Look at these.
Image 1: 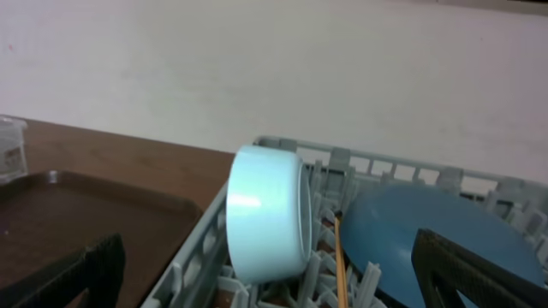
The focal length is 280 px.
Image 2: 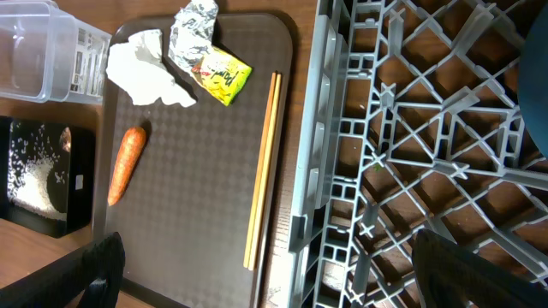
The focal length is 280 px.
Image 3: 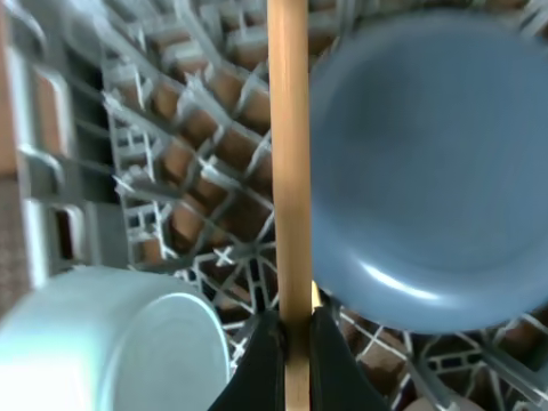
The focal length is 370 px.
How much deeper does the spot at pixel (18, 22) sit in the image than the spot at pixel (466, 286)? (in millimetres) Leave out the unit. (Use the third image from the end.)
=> 541
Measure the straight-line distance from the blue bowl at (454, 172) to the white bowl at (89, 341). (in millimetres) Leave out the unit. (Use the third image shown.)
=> 180
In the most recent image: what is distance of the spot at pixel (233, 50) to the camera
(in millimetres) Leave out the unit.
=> 309
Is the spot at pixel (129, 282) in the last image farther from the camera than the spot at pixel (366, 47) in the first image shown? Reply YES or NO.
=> NO.
